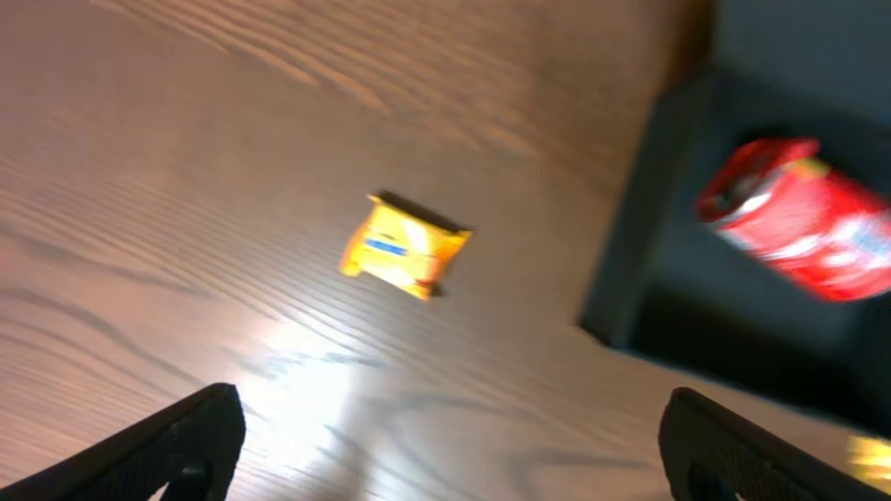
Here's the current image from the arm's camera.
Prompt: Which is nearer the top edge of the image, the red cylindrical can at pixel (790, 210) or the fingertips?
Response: The red cylindrical can at pixel (790, 210) is nearer the top of the image than the fingertips.

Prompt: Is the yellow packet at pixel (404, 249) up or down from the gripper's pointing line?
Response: It's down in the gripper's frame.

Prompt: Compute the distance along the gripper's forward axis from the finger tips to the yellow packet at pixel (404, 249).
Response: 21.7 cm forward.

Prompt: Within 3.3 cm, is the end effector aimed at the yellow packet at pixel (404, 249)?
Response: no

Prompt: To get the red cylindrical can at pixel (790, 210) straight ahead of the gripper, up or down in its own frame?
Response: Go down.

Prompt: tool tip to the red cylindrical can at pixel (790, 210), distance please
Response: Around 27.6 cm, I'd say.

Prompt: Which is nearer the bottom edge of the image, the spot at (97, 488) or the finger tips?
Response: The spot at (97, 488) is nearer the bottom of the image than the finger tips.

